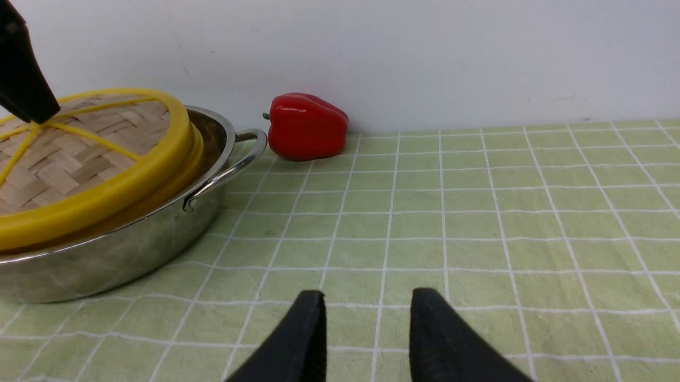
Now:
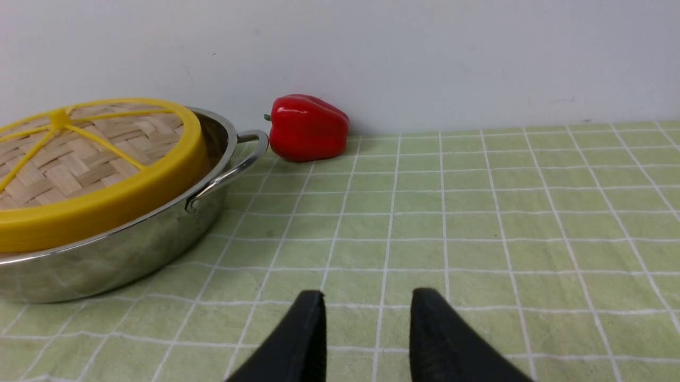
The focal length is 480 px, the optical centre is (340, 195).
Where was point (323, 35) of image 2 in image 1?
[322, 34]
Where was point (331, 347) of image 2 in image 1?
[330, 347]
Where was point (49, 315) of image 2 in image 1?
[47, 315]
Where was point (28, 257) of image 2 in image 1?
[26, 256]
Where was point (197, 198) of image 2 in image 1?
[195, 197]
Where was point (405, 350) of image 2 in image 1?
[404, 350]
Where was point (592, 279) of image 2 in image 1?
[592, 278]
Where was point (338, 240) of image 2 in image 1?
[337, 239]
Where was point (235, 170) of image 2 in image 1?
[233, 168]
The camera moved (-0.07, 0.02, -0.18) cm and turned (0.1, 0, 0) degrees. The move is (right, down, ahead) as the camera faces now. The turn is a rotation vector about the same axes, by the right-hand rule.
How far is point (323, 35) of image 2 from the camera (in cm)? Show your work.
Match in image 1: (322, 34)
Lens distortion: small
Corrected for the turn = (322, 34) rotated by (-0.1, 0, 0) degrees = (322, 35)
Parallax in x = 322 - 323 = -1 px, too small to triangulate
Depth ≈ 47.0 cm
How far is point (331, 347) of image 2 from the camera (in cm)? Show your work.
Match in image 1: (330, 347)
Lens distortion: small
Corrected for the turn = (330, 347) rotated by (-0.1, 0, 0) degrees = (330, 348)
Parallax in x = 330 - 331 = -1 px, too small to triangulate
Depth ≈ 27.6 cm
